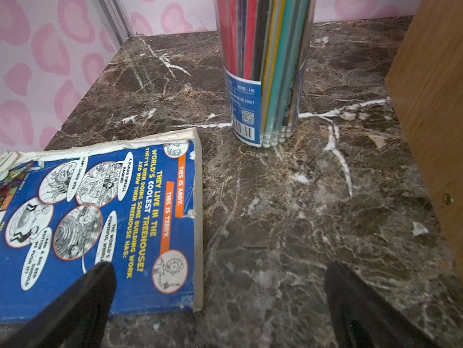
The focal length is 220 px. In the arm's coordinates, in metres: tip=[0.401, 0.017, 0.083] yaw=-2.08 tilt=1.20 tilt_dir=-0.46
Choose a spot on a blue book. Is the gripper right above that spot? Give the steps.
Blue book: pixel (70, 209)
Going straight down, the gripper lands at: (231, 304)
Offset right in the picture ≈ -0.124 m
Offset up in the picture ≈ 0.059 m
Picture right, in the arm's axes = (cos(yaw), sin(yaw)) = (cos(-2.08), sin(-2.08)) = (-0.487, -0.873)
Picture up, in the arm's axes = (-sin(yaw), cos(yaw)) = (0.873, -0.487)
Move = offset right × picture right + offset up × picture up = -0.124 × (-0.487, -0.873) + 0.059 × (0.873, -0.487) = (0.112, 0.080) m
Goal = tip + move = (0.401, 0.017) + (0.112, 0.080) = (0.513, 0.097) m
Distance to move = √(0.112² + 0.080²) = 0.138 m
Lined up (within 0.02 m)? 0.138 ≥ 0.02, so no
